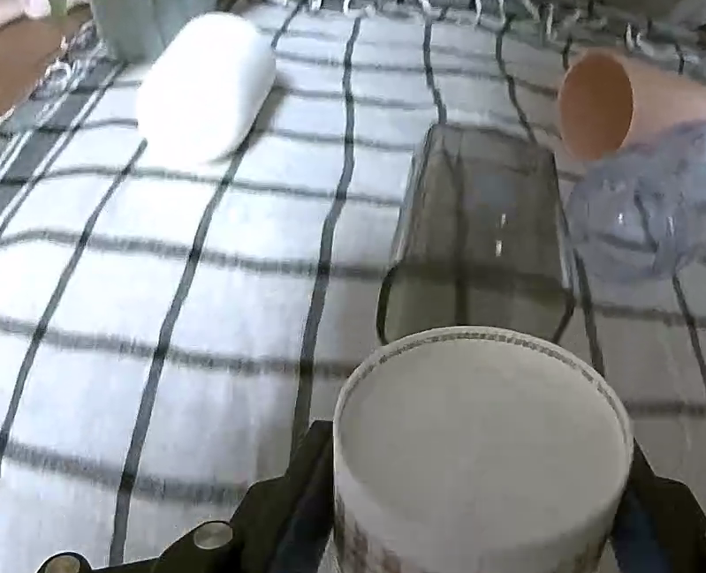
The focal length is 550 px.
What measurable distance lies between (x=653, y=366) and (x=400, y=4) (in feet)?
1.261

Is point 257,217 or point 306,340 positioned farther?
point 257,217

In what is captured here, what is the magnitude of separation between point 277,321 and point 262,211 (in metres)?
0.068

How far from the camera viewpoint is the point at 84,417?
7.18 inches

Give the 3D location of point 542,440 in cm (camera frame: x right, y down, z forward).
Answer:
(3.2, 2.7, 8.6)

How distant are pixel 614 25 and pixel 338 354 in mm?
434

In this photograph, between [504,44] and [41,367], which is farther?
[504,44]

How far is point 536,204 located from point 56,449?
201mm

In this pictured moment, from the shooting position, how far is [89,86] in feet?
1.128

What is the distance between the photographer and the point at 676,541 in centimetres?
6.6

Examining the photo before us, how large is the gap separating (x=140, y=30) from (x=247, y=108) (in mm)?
169

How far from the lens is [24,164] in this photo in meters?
0.281

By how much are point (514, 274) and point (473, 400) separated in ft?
0.272

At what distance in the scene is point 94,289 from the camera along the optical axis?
0.728ft

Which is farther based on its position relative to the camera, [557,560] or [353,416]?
[353,416]

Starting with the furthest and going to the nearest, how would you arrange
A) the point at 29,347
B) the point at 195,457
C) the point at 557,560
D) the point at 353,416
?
the point at 29,347
the point at 195,457
the point at 353,416
the point at 557,560

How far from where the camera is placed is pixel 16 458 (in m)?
0.168

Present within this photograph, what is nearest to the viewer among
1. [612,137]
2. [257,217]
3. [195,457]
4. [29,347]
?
[195,457]

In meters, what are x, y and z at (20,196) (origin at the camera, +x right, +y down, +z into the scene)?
(-0.190, -0.049, 0.261)

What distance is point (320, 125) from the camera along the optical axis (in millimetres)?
315

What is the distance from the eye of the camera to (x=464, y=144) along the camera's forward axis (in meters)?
0.213

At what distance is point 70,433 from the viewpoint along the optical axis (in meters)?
0.177

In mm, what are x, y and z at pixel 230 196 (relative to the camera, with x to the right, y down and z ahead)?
(-63, -44, 266)
